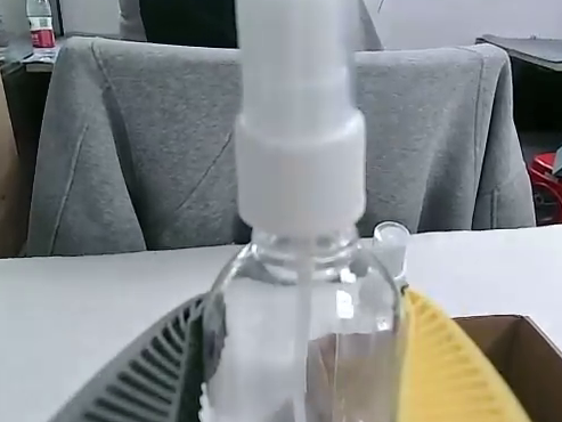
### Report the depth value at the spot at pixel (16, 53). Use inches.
53.5in

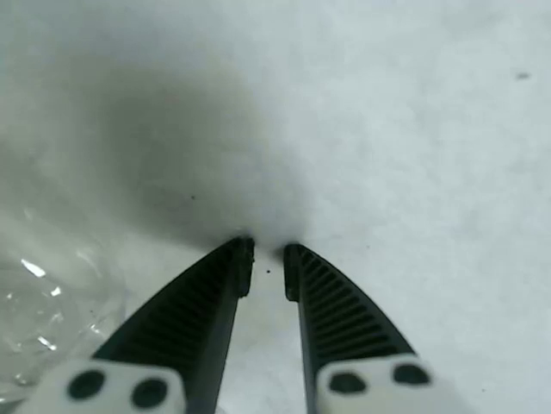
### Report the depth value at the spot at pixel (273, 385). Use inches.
7.5in

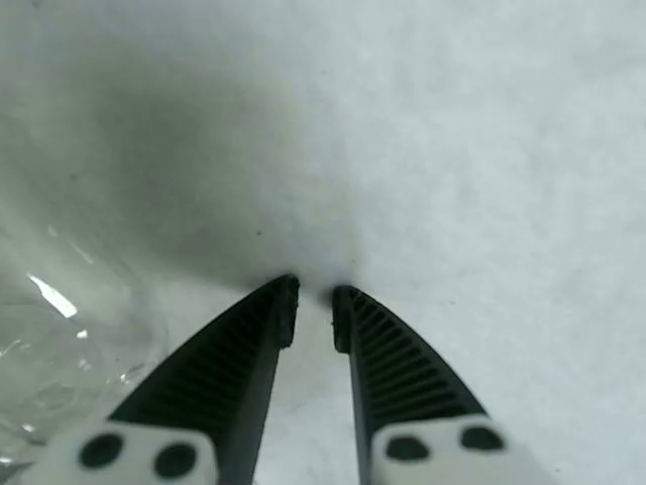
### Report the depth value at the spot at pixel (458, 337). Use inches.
5.9in

